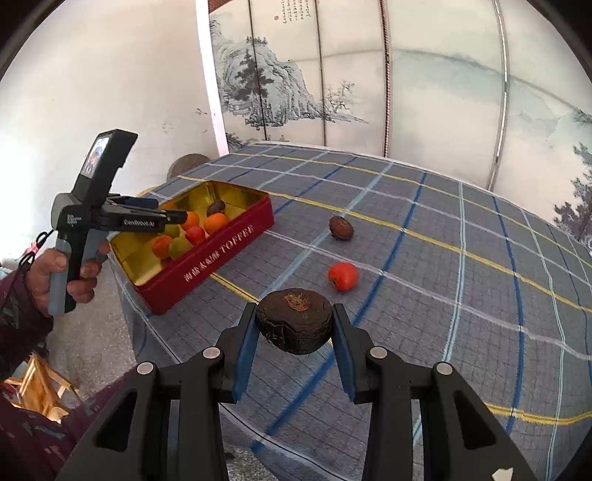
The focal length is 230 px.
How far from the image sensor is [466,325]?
0.620 ft

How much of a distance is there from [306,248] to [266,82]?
1462 millimetres

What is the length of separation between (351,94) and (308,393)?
46.52 inches

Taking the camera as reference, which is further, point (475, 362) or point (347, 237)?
point (347, 237)

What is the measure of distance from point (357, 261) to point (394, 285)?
5.8cm

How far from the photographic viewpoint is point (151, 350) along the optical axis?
19.9 centimetres

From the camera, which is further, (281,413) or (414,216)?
(414,216)

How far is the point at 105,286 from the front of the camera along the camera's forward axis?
1.129 metres

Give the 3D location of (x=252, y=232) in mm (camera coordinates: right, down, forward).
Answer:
(-61, -29, 327)

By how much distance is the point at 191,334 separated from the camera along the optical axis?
0.705 ft

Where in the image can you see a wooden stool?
(40, 385)

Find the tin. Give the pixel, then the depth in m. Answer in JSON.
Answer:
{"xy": [214, 255], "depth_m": 0.280}

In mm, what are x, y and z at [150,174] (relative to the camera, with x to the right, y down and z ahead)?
(-1136, -615, 1452)

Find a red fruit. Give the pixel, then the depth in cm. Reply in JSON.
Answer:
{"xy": [343, 276], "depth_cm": 23.4}

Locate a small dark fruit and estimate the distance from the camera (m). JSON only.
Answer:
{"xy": [340, 228], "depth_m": 0.307}

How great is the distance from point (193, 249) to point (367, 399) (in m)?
0.242

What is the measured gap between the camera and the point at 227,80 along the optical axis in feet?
4.434

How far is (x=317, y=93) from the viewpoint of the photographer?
3.555ft

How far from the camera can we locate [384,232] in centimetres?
32.5

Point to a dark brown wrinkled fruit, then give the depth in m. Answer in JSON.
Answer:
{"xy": [293, 326], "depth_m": 0.096}

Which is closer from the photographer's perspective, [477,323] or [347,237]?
[477,323]

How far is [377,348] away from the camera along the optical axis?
0.076 meters
